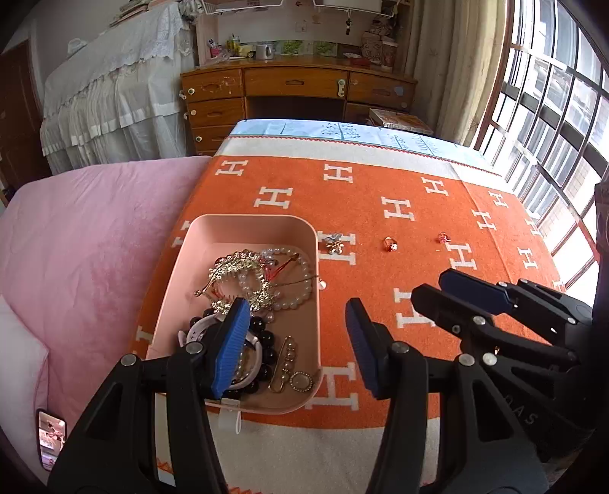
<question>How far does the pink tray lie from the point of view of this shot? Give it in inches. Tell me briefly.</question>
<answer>Close to 9.3 inches.</answer>
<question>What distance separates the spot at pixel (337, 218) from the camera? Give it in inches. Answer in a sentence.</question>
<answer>I'd say 11.6 inches.</answer>
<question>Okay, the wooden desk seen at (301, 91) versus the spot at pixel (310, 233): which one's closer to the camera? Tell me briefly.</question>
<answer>the spot at pixel (310, 233)</answer>
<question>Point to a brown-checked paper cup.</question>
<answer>I can't find the brown-checked paper cup in this picture.</answer>
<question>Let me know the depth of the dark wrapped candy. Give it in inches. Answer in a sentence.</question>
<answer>I can't tell, because I don't see any dark wrapped candy.</answer>
